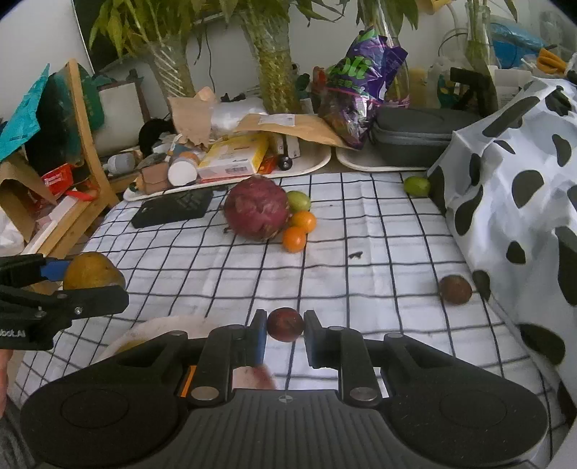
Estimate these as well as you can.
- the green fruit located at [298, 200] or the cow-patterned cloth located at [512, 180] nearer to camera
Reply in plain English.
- The cow-patterned cloth, by the look of it.
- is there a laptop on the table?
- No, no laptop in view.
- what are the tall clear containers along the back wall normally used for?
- They're vases, used for holding cut plants or flowers in water.
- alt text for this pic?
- Gripper over a cluttered tabletop with scattered fruit
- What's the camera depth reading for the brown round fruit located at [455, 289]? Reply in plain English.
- 0.211 m, roughly.
